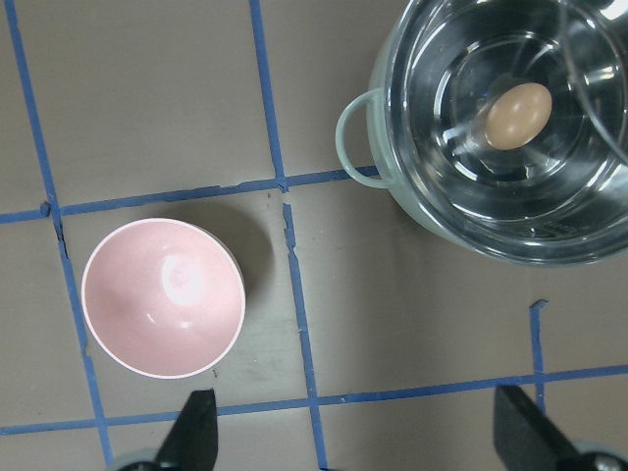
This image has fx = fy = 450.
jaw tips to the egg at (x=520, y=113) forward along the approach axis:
0.22 meters
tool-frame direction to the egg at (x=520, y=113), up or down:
Up
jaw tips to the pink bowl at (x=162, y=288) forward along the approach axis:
0.30 meters
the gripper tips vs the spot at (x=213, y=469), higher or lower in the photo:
Higher
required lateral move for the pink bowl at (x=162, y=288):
Left
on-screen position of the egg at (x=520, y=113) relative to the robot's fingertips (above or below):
Above
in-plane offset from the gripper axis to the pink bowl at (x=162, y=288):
0.17 meters left, 0.03 meters down
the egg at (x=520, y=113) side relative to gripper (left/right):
Right
